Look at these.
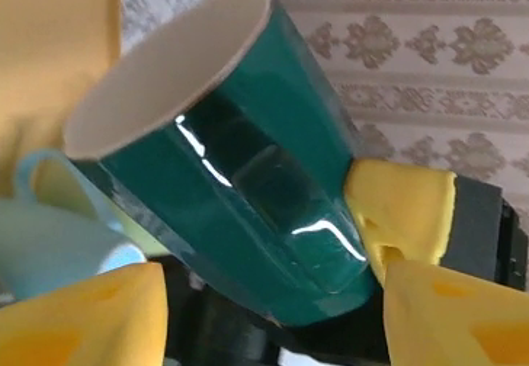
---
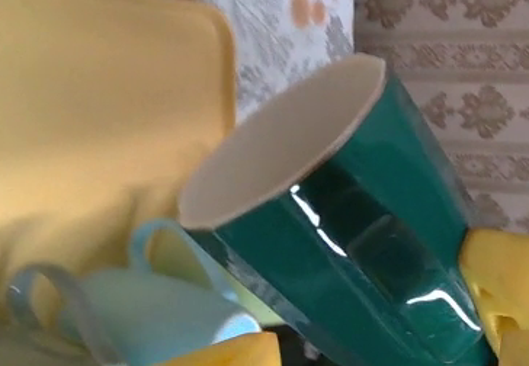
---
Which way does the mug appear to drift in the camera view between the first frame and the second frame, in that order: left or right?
right

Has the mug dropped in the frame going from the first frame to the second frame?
yes

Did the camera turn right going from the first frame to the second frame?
no

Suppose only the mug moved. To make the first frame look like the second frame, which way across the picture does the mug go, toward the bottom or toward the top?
toward the bottom

